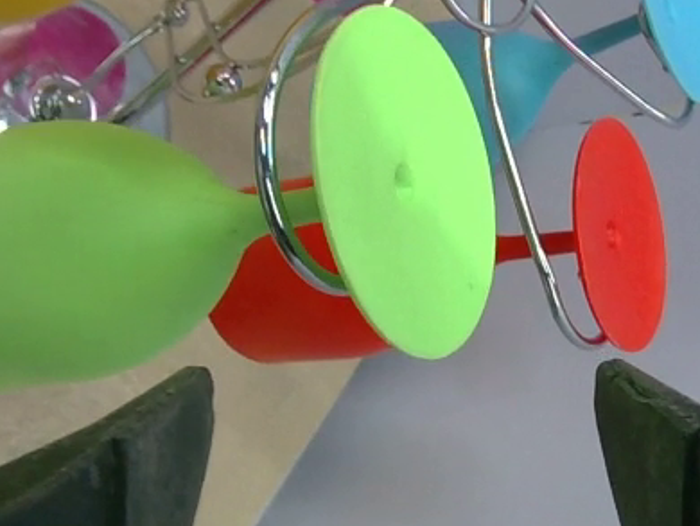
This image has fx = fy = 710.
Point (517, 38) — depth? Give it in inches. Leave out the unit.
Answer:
11.6
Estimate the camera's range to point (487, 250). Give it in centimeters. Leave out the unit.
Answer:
17.3
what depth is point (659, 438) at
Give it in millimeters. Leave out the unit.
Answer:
107
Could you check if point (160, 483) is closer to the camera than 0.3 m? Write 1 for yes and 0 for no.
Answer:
1
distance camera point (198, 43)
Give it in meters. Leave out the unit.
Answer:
0.305
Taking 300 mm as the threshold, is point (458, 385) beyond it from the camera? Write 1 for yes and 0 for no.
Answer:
1
